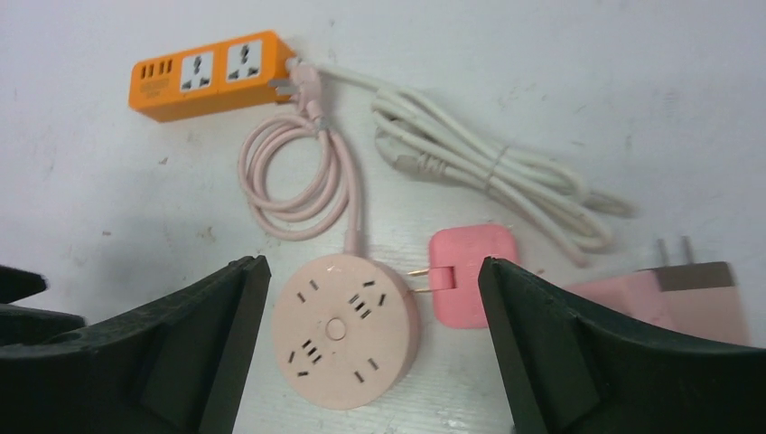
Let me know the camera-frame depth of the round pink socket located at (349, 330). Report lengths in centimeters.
The depth is 26.2 cm.
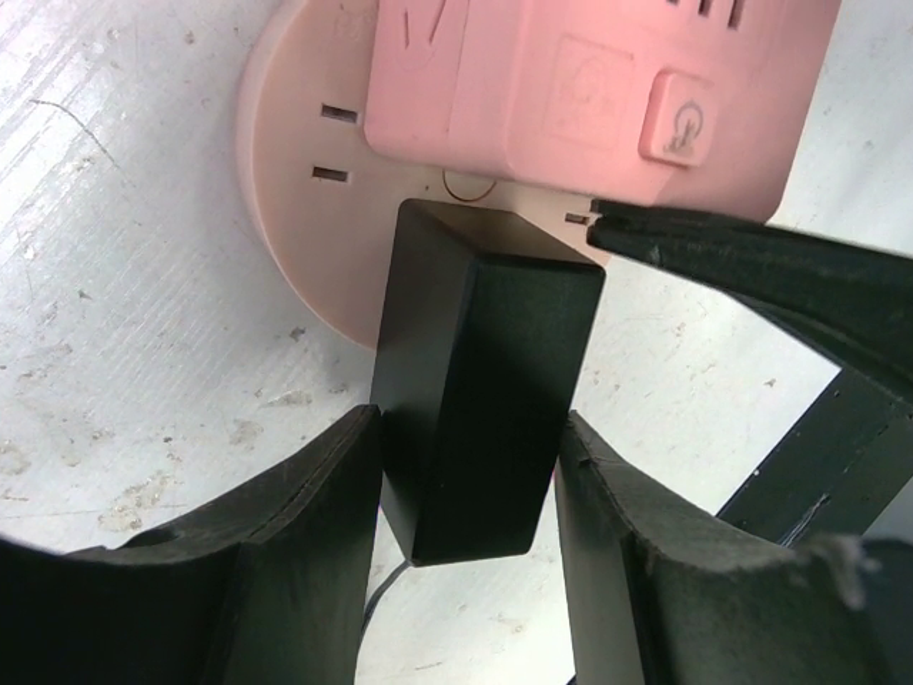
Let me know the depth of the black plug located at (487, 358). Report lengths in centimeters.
The depth is 11.5 cm.
